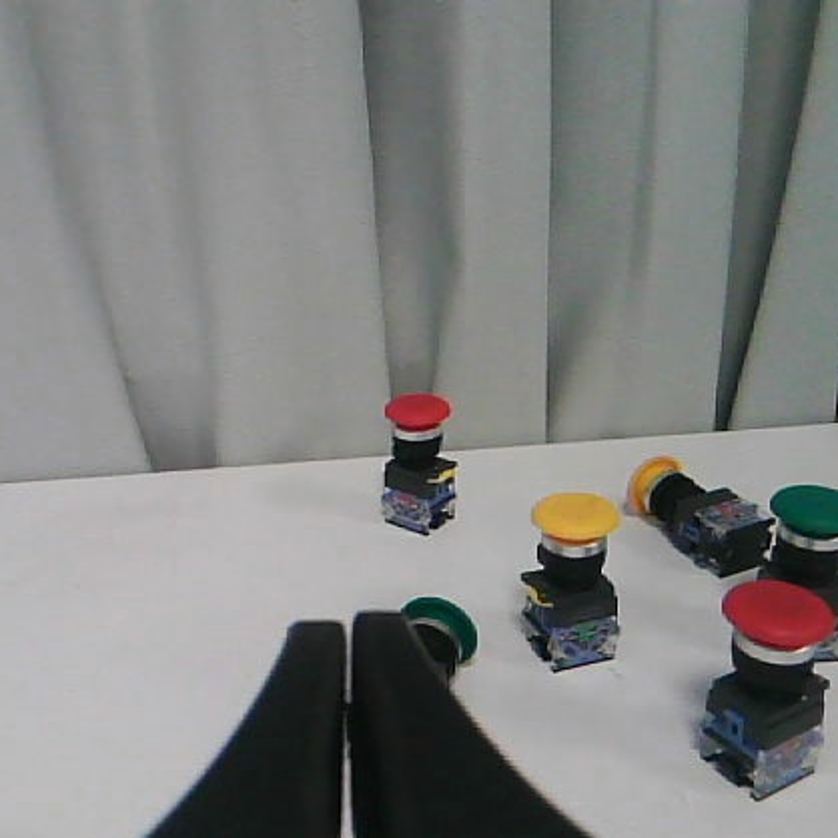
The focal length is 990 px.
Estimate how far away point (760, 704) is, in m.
0.375
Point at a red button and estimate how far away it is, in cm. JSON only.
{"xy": [780, 616], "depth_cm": 36.2}
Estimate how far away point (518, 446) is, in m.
0.693
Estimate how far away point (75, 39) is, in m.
0.574
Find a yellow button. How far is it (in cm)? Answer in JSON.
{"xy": [576, 516], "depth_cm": 43.9}
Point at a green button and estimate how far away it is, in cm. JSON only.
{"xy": [812, 510], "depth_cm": 43.7}
